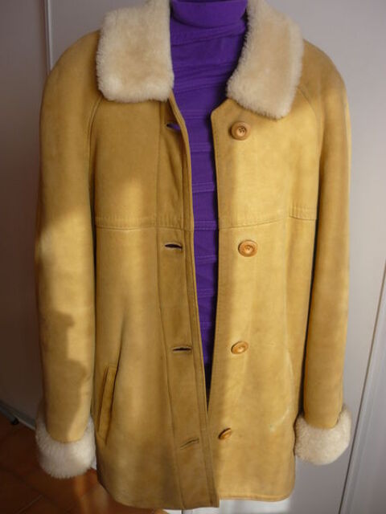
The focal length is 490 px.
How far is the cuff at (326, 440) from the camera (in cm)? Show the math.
Opposite edges: (296, 456), (347, 409)
True size ~ 14.7 cm
Apparent size = sqrt((347 - 296)**2 + (456 - 409)**2) = 69 px
Depth = focal length * true size / apparent size = 490 * 14.7 / 69 = 104.4 cm
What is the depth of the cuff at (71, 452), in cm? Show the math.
Opposite edges: (40, 410), (94, 467)
True size ~ 16.1 cm
Apparent size = sqrt((94 - 40)**2 + (467 - 410)**2) = 79 px
Depth = focal length * true size / apparent size = 490 * 16.1 / 79 = 99.9 cm
